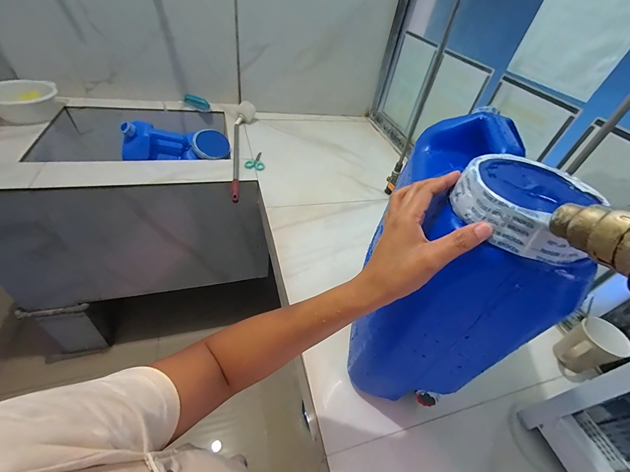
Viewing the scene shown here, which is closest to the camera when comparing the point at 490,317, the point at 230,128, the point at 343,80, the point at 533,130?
the point at 490,317

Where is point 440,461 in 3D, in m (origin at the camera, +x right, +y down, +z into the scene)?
(0.200, 0.360, 0.454)

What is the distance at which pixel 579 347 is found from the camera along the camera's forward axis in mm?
532

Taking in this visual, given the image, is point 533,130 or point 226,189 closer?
point 533,130

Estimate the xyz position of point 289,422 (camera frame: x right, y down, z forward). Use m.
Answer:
(-0.126, 0.922, 1.407)

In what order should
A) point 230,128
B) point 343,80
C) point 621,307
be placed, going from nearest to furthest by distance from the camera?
point 621,307 → point 230,128 → point 343,80

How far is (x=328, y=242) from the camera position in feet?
2.471

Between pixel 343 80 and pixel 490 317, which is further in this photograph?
pixel 343 80

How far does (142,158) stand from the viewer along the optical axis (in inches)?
35.42

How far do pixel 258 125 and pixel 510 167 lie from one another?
41.90 inches

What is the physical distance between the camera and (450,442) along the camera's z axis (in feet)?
1.553

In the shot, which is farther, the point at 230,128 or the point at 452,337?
the point at 230,128

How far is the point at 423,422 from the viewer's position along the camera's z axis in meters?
0.484

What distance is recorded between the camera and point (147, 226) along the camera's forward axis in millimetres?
887

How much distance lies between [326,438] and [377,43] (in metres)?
1.411

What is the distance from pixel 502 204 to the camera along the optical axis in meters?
0.226

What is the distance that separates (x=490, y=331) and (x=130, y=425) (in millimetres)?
335

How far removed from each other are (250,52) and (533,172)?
46.83 inches

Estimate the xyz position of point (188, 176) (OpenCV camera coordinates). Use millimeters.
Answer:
(-377, -179, 849)

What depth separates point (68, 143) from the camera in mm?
1017

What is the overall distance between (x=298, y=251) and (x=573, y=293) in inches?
21.23

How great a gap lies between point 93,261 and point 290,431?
114.6 cm

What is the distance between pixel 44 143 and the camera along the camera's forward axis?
0.949 meters
